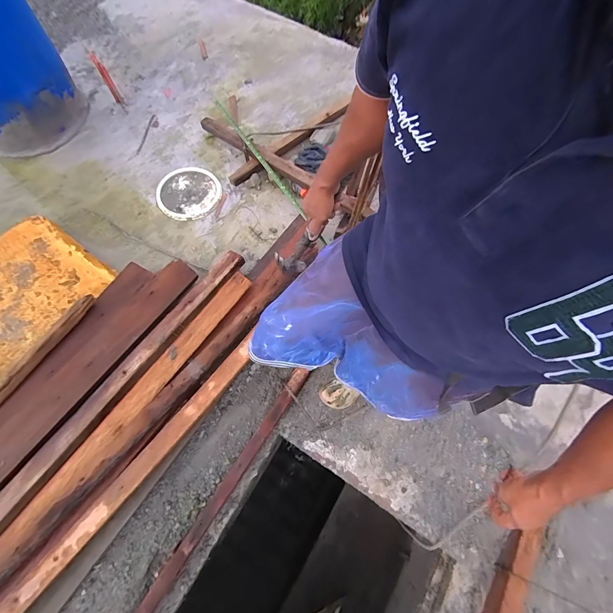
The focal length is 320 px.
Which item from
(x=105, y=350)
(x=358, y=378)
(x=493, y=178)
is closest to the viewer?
(x=493, y=178)

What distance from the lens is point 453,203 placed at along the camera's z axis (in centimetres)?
24.1

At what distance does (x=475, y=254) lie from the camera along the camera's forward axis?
247mm

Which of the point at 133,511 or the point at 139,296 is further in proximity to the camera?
the point at 139,296

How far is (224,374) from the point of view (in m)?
1.074

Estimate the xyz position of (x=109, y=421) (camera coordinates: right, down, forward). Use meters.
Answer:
(-0.627, 0.368, 1.022)

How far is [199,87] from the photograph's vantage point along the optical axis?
6.292 feet

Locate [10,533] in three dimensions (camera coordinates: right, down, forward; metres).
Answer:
(-0.839, 0.646, 0.911)

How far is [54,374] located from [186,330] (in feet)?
1.539

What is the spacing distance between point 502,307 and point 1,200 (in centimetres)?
207.6

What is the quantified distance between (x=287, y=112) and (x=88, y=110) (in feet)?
3.495

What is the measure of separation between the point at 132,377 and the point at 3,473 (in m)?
0.442

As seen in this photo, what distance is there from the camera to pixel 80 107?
5.483ft

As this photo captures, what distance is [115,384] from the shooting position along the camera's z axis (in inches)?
43.36

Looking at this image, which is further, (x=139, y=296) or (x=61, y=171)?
(x=61, y=171)

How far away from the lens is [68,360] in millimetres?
1147

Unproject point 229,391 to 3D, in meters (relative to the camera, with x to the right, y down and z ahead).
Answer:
(-0.283, 0.312, 1.173)

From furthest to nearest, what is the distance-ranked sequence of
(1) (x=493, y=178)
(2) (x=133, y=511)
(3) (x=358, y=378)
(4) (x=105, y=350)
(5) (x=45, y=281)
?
(5) (x=45, y=281), (4) (x=105, y=350), (2) (x=133, y=511), (3) (x=358, y=378), (1) (x=493, y=178)

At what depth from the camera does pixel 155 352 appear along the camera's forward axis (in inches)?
45.44

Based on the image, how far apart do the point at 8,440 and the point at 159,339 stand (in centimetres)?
52.9

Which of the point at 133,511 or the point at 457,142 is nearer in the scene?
the point at 457,142

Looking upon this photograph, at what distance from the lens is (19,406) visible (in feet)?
3.473

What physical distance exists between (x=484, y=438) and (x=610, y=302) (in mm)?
1221
